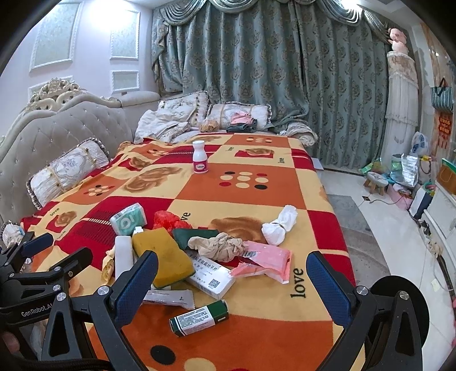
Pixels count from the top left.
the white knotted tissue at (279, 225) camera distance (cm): 31.7
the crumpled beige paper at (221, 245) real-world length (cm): 7.3
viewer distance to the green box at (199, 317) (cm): 18.2
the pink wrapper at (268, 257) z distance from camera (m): 0.262
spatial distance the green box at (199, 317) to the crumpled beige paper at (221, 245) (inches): 4.5
